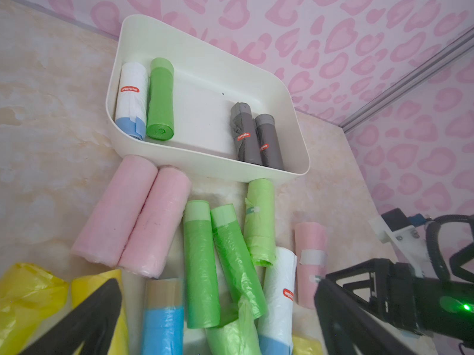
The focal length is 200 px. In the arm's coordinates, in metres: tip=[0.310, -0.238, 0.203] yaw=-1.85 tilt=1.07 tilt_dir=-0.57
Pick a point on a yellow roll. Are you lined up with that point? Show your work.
Yellow roll: at (84, 285)
Where the gripper would land if lowered straight down: (150, 296)
Offset right in the image ≈ -0.065 m
Offset up in the image ≈ 0.007 m
Image right, in the arm's axes = (cos(yaw), sin(yaw)) = (cos(-1.85), sin(-1.85)) = (-0.276, -0.961)
Image up, in the arm's axes = (-sin(yaw), cos(yaw)) = (0.961, -0.276)
Move = offset right × image right + offset up × image up = -0.065 × (-0.276, -0.961) + 0.007 × (0.961, -0.276) = (0.025, 0.061) m
New position = tip + move = (0.310, -0.238) + (0.025, 0.061) = (0.335, -0.177) m
Distance to move = √(0.025² + 0.061²) = 0.066 m
Lined up (within 0.02 m)? 0.066 ≥ 0.02, so no
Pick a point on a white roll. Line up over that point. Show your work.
White roll: at (133, 83)
Where the gripper would land if lowered straight down: (150, 296)
Offset right in the image ≈ -0.073 m
Offset up in the image ≈ 0.273 m
Image right, in the arm's axes = (cos(yaw), sin(yaw)) = (cos(-1.85), sin(-1.85)) = (-0.276, -0.961)
Image up, in the arm's axes = (-sin(yaw), cos(yaw)) = (0.961, -0.276)
Move = offset right × image right + offset up × image up = -0.073 × (-0.276, -0.961) + 0.273 × (0.961, -0.276) = (0.283, -0.005) m
New position = tip + move = (0.310, -0.238) + (0.283, -0.005) = (0.593, -0.243) m
Distance to move = √(0.283² + (-0.005)²) = 0.283 m
Lined up before moving (within 0.02 m)? 0.283 ≥ 0.02, so no
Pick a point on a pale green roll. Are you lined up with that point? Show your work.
Pale green roll: at (258, 226)
Where the gripper would land if lowered straight down: (150, 296)
Offset right in the image ≈ 0.149 m
Offset up in the image ≈ 0.091 m
Image right, in the arm's axes = (cos(yaw), sin(yaw)) = (cos(-1.85), sin(-1.85)) = (-0.276, -0.961)
Image up, in the arm's axes = (-sin(yaw), cos(yaw)) = (0.961, -0.276)
Move = offset right × image right + offset up × image up = 0.149 × (-0.276, -0.961) + 0.091 × (0.961, -0.276) = (0.046, -0.168) m
New position = tip + move = (0.310, -0.238) + (0.046, -0.168) = (0.356, -0.406) m
Distance to move = √(0.046² + (-0.168)²) = 0.174 m
Lined up (within 0.02 m)? 0.174 ≥ 0.02, so no
